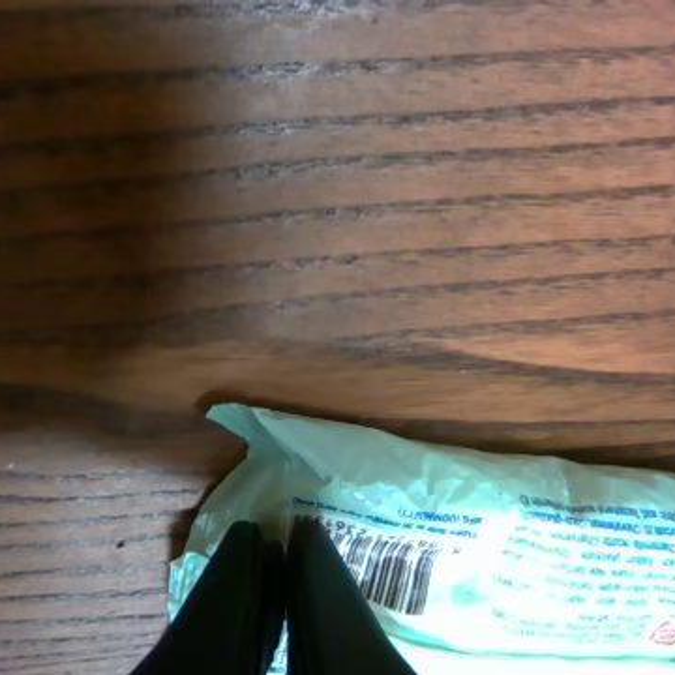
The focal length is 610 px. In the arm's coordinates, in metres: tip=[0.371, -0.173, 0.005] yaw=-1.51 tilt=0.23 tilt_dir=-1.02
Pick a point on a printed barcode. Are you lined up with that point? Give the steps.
Printed barcode: at (392, 567)
Spot straight below the gripper: (245, 504)
Offset right in the image: about 0.020 m
Offset up in the image: about -0.001 m
Image right, in the arm's axes = (cos(yaw), sin(yaw)) = (cos(-1.51), sin(-1.51)) = (0.061, -0.998)
Image up, in the arm's axes = (-sin(yaw), cos(yaw)) = (0.998, 0.061)
Move = offset right * image right + offset up * image up = 0.020 * (0.061, -0.998) + (-0.001) * (0.998, 0.061) = (0.000, -0.020) m
New position = tip + move = (0.371, -0.173) + (0.000, -0.020) = (0.371, -0.193) m
Distance to move = sqrt(0.000^2 + (-0.020)^2) = 0.02000 m
Lined up (within 0.02 m)? 0.02000 >= 0.02, so no
